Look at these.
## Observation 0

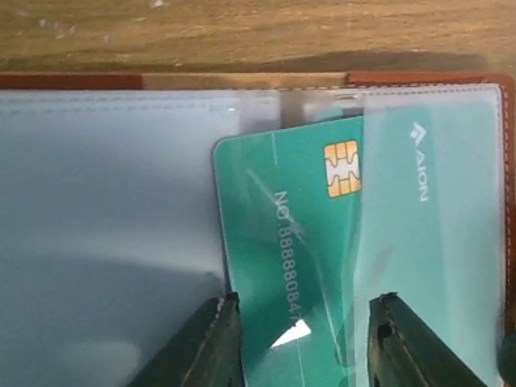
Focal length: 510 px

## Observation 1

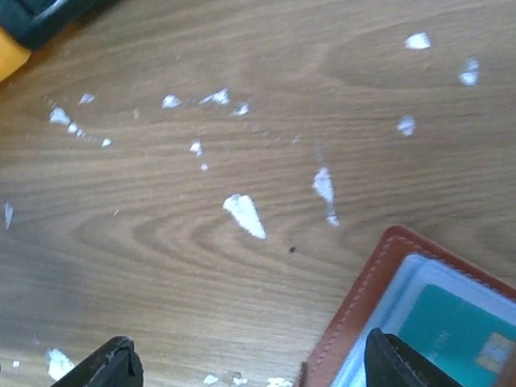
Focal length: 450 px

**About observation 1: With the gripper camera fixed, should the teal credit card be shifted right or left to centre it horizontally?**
Left.

